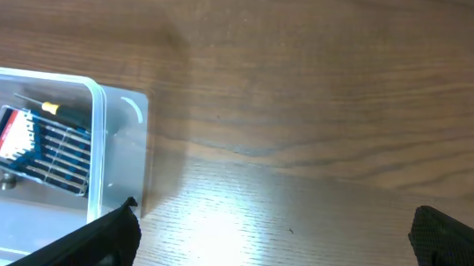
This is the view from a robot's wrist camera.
The container at pixel (40, 212) — how far ahead of the fingertips along the approach axis in mm?
about 216 millimeters
If the gripper were to line up with the container at pixel (40, 212), would it shift left or right?
left
